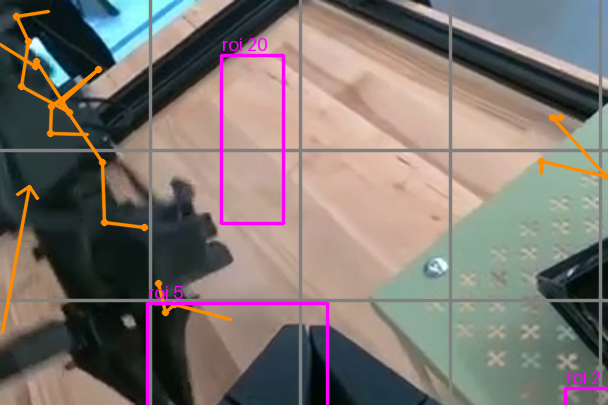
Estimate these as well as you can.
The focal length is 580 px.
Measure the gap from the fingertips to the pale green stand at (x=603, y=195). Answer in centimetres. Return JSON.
{"estimate_cm": 17}
